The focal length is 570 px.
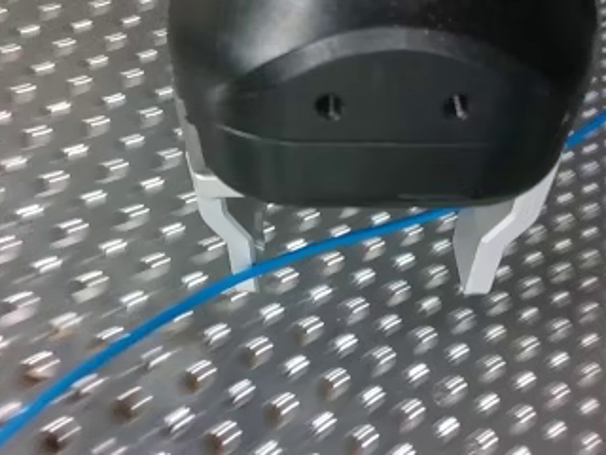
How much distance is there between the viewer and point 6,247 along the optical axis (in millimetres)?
180

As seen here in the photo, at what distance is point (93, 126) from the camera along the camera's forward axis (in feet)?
0.69

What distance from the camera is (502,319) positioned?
22.3 cm

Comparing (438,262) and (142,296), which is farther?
(438,262)

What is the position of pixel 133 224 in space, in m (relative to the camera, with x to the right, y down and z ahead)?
(-0.057, -0.001, 0.197)

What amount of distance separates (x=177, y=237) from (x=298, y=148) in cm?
12.4

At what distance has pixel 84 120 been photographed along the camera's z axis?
0.697ft

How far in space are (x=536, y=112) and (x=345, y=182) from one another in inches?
1.14

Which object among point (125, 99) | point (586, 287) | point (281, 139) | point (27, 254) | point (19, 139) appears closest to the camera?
point (281, 139)

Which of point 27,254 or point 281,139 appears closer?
point 281,139

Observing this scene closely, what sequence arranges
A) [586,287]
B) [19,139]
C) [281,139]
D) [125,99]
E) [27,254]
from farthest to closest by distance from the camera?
[586,287]
[125,99]
[19,139]
[27,254]
[281,139]

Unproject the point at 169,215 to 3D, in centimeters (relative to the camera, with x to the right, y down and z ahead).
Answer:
(-4.7, -0.4, 20.3)

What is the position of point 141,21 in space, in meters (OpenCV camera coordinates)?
(-0.068, -0.086, 0.248)

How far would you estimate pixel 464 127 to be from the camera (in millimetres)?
80

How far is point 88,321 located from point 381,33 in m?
0.14

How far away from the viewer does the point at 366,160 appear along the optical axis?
8.6cm

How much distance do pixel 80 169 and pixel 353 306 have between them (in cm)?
10.6

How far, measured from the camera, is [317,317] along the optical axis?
19.9 cm

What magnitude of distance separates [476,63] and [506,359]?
16.6 centimetres

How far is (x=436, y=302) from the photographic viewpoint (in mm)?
217

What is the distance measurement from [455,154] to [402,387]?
0.13 meters

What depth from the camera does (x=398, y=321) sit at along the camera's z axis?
20.8 centimetres

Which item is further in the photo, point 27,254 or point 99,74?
point 99,74
